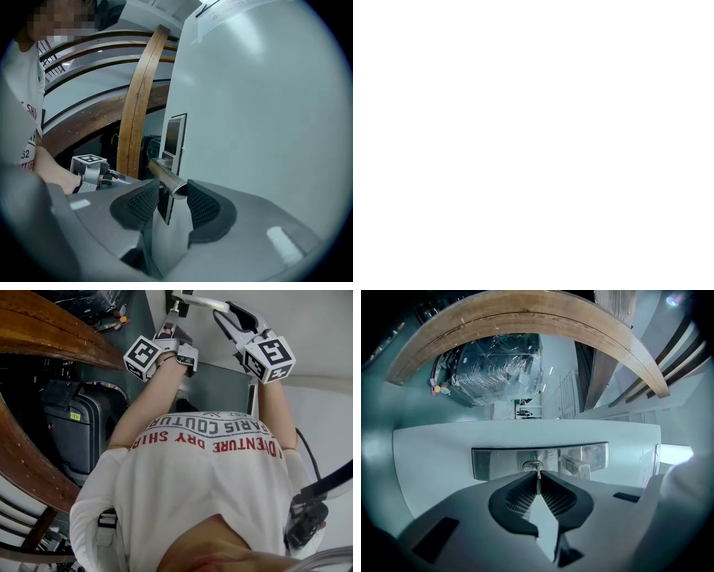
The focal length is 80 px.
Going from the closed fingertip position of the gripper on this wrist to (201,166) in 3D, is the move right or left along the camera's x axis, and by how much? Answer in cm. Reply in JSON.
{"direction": "right", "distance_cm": 5.6}

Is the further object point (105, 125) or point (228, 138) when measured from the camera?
point (105, 125)

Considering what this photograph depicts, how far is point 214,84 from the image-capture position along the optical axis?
0.144 m

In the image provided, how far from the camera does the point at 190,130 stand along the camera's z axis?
188 mm

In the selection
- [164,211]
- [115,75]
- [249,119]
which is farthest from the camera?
[115,75]

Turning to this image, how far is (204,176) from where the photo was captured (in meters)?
0.141

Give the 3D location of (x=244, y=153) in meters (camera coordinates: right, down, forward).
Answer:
(0.093, 0.018, 0.095)

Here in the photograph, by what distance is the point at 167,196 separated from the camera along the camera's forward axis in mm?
205

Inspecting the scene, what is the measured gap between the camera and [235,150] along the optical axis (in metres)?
0.106

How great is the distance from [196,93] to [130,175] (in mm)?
617

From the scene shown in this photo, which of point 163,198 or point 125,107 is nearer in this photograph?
point 163,198

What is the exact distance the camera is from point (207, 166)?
5.57 inches

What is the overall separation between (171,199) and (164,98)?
0.846 meters

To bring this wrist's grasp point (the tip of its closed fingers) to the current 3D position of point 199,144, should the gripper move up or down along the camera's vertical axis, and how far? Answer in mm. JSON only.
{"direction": "up", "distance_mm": 45}

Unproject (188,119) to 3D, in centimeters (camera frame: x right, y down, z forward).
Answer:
(3.0, -5.1, 19.9)

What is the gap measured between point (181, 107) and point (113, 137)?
3.401ft

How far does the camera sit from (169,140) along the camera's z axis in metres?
0.232

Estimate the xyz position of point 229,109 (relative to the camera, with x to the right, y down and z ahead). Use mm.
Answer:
(88, -49, 117)

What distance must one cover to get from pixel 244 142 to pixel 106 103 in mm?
793

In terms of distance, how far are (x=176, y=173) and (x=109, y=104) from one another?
0.695 meters

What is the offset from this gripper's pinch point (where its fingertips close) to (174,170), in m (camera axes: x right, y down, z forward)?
(0.002, 0.021, 0.089)

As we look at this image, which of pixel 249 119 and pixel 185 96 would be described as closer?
pixel 249 119

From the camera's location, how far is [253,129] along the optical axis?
0.087 meters

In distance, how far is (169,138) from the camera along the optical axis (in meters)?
0.233

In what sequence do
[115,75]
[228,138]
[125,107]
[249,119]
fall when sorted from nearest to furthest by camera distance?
[249,119], [228,138], [125,107], [115,75]

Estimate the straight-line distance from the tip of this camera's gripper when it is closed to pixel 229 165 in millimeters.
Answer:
89

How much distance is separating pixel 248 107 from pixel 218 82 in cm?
8.4
